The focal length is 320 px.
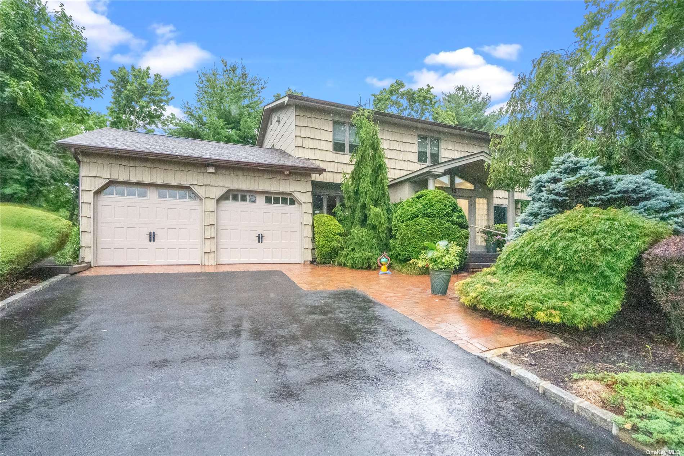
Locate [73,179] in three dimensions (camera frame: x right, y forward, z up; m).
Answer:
(-12.43, 14.92, 2.24)

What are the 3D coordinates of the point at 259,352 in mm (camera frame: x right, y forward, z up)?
(-870, 3395, -1314)

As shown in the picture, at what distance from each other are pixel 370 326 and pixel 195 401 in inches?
95.5

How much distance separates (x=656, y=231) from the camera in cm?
409

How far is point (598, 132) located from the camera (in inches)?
231

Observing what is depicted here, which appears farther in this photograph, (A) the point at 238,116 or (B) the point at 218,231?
(A) the point at 238,116

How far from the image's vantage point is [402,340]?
3.85 meters

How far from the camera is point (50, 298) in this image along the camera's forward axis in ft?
18.0

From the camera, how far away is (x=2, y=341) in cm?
358

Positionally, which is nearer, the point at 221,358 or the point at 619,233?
the point at 221,358

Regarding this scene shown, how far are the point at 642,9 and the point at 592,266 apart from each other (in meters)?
5.48

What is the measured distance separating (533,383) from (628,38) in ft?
23.0

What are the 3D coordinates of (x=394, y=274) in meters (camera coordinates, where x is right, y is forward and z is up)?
(1.44, 8.80, -1.27)

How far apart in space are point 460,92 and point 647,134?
26.0 metres

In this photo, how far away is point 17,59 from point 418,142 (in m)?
15.6

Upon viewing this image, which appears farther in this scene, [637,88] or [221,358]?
[637,88]

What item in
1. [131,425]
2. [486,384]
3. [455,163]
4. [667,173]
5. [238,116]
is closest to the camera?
[131,425]

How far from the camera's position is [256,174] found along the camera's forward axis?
34.4 ft

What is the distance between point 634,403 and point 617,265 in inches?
85.2

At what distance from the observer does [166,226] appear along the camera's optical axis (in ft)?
31.6

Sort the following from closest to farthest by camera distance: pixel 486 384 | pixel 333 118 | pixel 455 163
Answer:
pixel 486 384, pixel 455 163, pixel 333 118

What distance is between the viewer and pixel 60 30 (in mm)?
14922

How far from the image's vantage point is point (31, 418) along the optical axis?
2189mm
